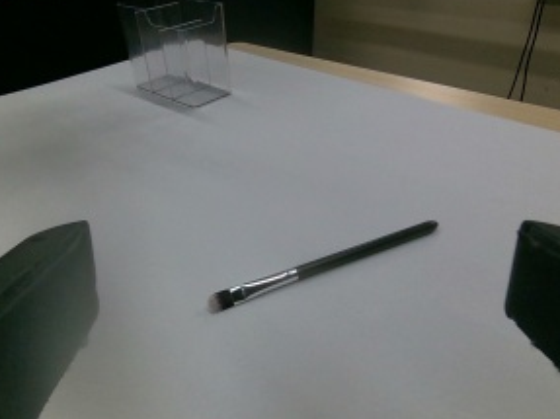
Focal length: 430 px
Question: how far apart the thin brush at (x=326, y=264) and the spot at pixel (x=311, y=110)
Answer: 0.241 m

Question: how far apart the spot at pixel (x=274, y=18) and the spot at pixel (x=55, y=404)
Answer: 1.277 m

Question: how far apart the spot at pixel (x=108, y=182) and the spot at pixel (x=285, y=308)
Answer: 0.207 m

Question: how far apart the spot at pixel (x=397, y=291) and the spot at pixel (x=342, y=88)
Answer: 0.319 m

